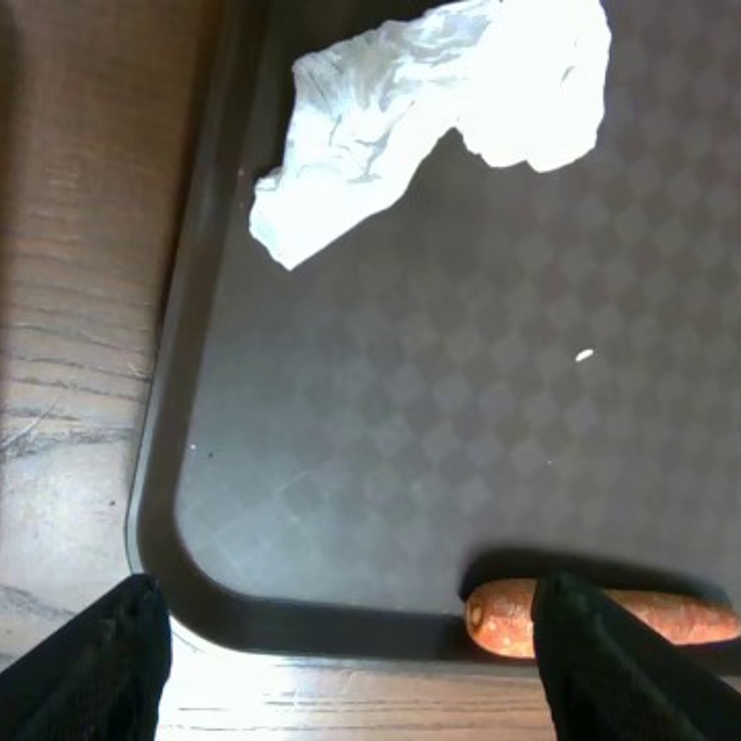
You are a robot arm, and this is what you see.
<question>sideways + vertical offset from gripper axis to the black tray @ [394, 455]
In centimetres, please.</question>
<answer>right by 1.7 / down by 5.5</answer>
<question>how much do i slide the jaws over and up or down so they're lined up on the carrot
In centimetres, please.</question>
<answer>right by 13.6 / down by 12.9</answer>
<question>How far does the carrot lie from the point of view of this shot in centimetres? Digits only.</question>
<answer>25.9</answer>
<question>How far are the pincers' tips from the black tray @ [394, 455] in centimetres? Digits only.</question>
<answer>13.7</answer>
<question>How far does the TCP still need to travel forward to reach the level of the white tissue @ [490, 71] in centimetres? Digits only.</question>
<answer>12.4</answer>
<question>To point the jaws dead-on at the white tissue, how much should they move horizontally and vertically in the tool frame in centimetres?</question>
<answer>right by 3.9 / up by 6.6</answer>
